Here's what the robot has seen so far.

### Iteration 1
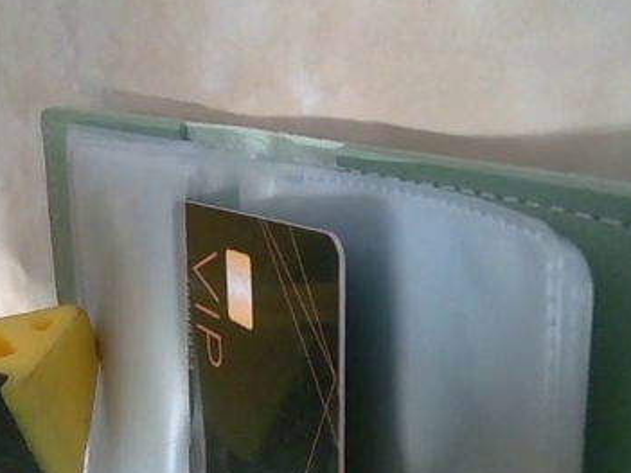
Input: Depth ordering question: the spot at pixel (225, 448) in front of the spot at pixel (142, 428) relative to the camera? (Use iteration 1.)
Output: yep

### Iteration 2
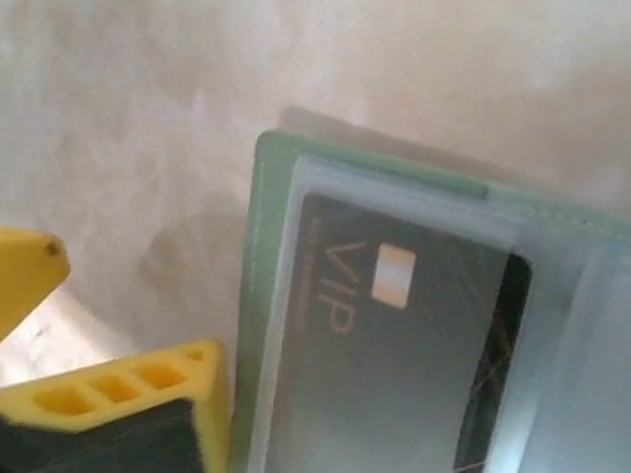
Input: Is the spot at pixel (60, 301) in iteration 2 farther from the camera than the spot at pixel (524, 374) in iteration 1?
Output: yep
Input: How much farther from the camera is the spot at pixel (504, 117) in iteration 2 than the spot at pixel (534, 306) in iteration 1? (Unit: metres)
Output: 0.057 m
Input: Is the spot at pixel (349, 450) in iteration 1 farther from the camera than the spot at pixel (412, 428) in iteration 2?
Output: nope
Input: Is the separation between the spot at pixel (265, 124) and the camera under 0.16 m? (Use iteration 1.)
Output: yep
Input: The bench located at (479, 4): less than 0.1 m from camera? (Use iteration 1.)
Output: yep
